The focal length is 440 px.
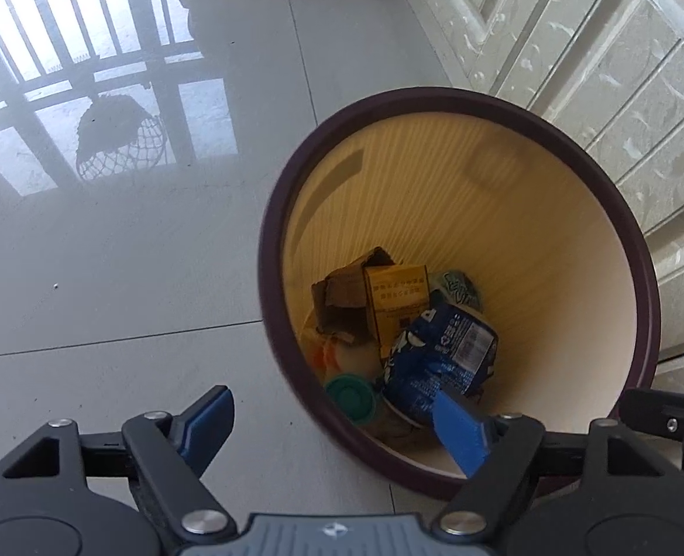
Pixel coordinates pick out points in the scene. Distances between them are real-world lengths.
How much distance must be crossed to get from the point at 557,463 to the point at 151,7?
0.878 m

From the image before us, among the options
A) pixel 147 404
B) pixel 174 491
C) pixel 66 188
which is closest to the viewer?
pixel 174 491

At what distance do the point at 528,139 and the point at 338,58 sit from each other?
0.447 meters

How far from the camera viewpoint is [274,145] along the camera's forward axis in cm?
54.6

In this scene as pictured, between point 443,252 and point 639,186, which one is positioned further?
point 443,252

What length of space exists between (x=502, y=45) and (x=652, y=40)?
0.227 metres

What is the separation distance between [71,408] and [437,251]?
424 millimetres

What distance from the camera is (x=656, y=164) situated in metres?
0.267

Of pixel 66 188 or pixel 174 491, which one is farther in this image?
pixel 66 188

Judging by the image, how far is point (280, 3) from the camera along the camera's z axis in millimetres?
667

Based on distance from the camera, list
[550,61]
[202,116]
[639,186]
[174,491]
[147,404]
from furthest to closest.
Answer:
[202,116] → [147,404] → [550,61] → [639,186] → [174,491]

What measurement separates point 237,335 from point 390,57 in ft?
1.613

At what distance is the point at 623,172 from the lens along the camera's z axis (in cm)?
30.5

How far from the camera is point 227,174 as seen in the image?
52.3 cm

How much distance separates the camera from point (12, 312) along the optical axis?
423 millimetres

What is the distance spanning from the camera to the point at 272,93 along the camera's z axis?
57.9 centimetres

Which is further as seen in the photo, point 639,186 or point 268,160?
point 268,160

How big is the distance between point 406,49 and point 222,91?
0.309m

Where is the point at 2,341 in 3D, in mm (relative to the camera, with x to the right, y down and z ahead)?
(-411, 73, 408)

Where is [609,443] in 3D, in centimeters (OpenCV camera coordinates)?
(6.2, 3.7, 8.1)

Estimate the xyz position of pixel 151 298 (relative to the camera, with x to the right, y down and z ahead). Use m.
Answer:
(-0.213, 0.021, 0.455)

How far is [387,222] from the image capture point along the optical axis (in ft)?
1.262

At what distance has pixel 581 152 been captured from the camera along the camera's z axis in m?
0.259
